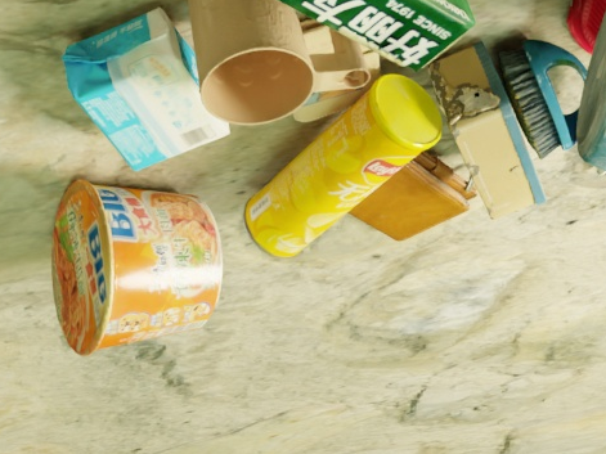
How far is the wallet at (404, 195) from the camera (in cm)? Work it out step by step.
Edges: (377, 230), (451, 167)
Physical size parallel to the image plane ~ 9.2 cm
Size in the image = sqrt((451 - 377)**2 + (230 - 167)**2) = 97 px
Focal length ~ 1180 px
Depth = focal length * physical size / size in the image = 1180 * 9.2 / 97 = 111.9 cm
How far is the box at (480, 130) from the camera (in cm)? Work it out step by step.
Edges: (455, 52), (519, 210)
Physical size parallel to the image plane ~ 15.2 cm
Size in the image = sqrt((519 - 455)**2 + (210 - 52)**2) = 170 px
Depth = focal length * physical size / size in the image = 1180 * 15.2 / 170 = 105.5 cm
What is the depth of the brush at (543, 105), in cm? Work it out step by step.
Edges: (540, 40), (541, 157)
Physical size parallel to the image plane ~ 10.4 cm
Size in the image = sqrt((541 - 540)**2 + (157 - 40)**2) = 117 px
Depth = focal length * physical size / size in the image = 1180 * 10.4 / 117 = 104.9 cm
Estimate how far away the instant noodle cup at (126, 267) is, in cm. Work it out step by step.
Edges: (88, 180), (88, 354)
Physical size parallel to the image plane ~ 15.4 cm
Size in the image = 354 - 180 = 174 px
Depth = focal length * physical size / size in the image = 1180 * 15.4 / 174 = 104.4 cm
